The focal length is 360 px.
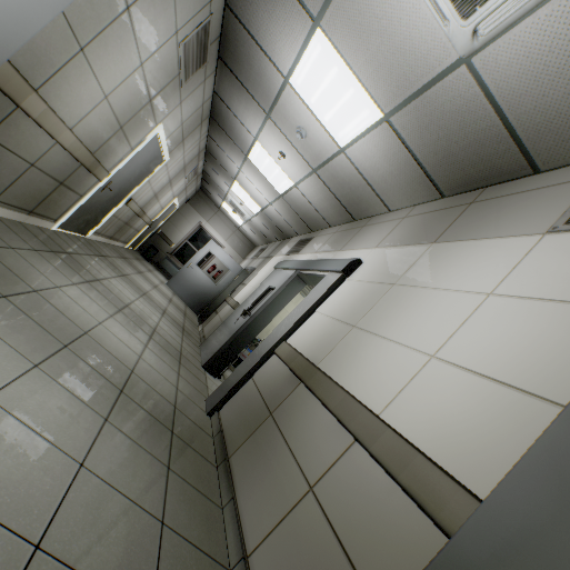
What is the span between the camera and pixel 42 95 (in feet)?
9.31

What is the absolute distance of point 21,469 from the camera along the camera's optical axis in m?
1.30

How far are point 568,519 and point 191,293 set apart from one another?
35.0 feet

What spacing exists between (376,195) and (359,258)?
1133 mm

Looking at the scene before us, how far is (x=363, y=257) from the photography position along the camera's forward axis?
4.14 meters

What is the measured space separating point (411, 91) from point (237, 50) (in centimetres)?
255

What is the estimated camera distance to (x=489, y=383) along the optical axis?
1.62m

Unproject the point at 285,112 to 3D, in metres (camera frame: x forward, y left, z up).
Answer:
(4.81, 0.01, 2.22)

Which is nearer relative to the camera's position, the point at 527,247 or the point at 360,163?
the point at 527,247

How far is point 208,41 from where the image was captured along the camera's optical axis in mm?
4452

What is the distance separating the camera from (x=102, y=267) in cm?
567

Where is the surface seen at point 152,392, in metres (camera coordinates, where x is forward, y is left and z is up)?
(2.99, 1.15, -0.94)

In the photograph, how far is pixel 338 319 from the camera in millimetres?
3330

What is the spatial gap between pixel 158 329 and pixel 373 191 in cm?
356

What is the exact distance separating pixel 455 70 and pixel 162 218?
10.8 m

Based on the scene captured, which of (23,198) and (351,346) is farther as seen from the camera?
(23,198)

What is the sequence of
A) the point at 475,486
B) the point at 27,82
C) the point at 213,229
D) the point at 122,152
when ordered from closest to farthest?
1. the point at 475,486
2. the point at 27,82
3. the point at 122,152
4. the point at 213,229

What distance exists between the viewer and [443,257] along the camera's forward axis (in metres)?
2.82

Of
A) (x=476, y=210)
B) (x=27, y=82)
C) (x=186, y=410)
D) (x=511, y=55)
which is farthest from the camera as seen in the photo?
(x=186, y=410)

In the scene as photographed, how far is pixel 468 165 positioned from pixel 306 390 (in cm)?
236

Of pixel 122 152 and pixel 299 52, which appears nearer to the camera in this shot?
pixel 299 52

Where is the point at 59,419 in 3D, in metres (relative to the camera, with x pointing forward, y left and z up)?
(1.72, 1.15, -0.69)

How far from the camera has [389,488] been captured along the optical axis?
5.08 feet
